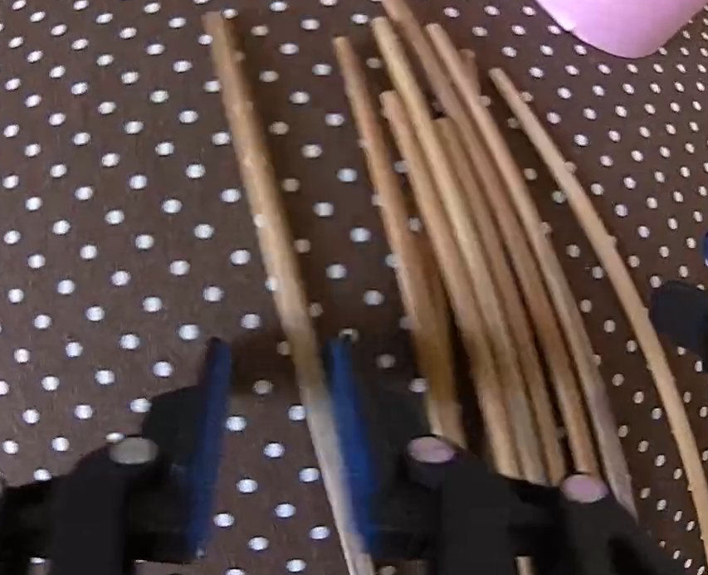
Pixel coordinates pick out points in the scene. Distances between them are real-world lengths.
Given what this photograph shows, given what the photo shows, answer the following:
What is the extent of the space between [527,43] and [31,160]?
165 millimetres

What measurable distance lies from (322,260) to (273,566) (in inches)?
3.34

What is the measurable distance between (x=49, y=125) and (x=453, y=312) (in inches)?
5.02

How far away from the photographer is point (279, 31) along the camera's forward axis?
5.52 inches

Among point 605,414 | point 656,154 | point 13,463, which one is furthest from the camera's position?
point 656,154

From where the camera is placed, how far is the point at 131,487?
0.228ft

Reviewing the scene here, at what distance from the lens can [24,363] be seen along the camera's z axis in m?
0.117

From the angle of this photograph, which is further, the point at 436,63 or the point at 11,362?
the point at 436,63

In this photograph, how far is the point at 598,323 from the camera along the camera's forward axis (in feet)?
0.480

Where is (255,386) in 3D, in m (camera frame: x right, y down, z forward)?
(-0.025, 0.026, 0.128)

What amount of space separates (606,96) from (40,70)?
192 mm

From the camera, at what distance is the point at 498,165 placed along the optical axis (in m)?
0.139

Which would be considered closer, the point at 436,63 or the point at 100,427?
the point at 100,427

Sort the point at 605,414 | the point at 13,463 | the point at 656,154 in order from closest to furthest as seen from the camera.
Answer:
the point at 13,463
the point at 605,414
the point at 656,154

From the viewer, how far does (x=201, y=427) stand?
8.6cm

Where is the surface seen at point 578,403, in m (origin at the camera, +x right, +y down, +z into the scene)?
(0.066, 0.035, 0.137)

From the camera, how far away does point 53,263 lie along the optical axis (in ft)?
0.399

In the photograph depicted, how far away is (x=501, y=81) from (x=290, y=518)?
5.57 inches

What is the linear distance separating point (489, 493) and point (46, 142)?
5.59 inches

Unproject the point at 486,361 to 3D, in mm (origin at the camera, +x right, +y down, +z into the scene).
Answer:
(35, 20, 129)

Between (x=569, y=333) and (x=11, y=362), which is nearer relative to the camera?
(x=11, y=362)

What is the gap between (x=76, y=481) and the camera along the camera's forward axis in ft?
0.216

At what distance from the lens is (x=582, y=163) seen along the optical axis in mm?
152
